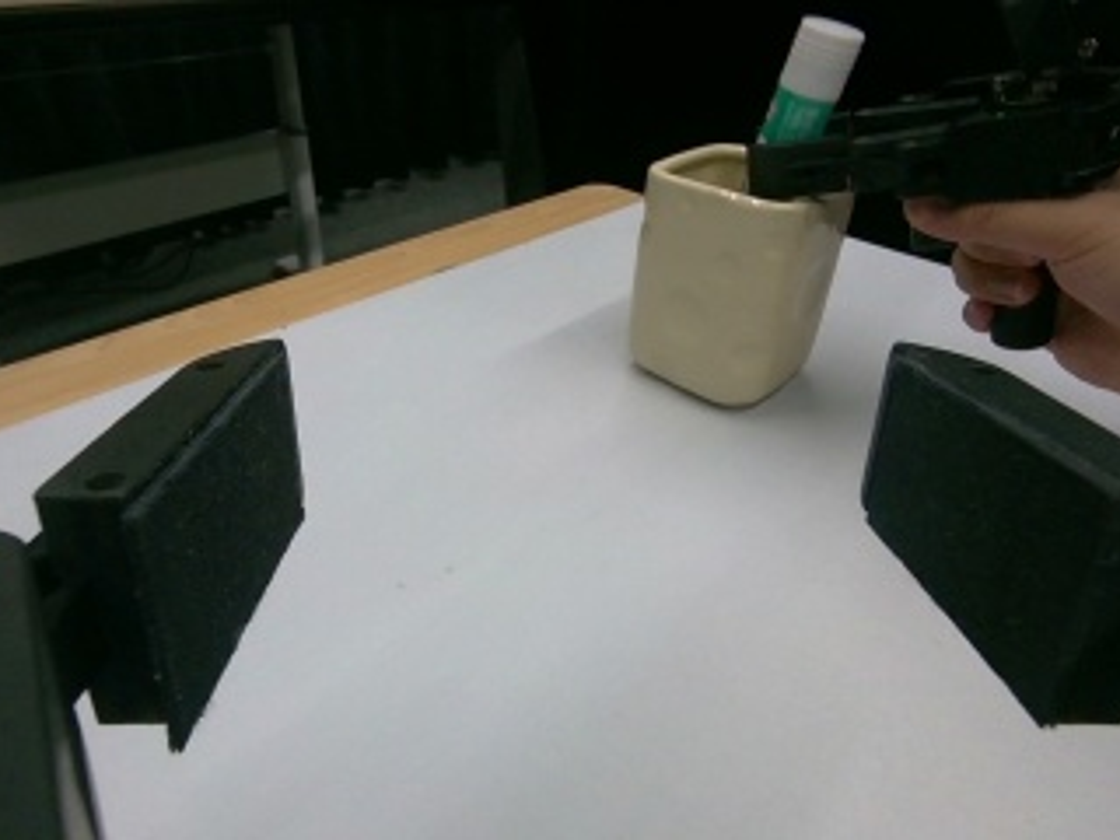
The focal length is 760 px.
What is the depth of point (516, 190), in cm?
159.8
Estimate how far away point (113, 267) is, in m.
2.007
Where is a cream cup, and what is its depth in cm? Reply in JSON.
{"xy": [729, 271], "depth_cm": 34.1}
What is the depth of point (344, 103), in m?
2.258
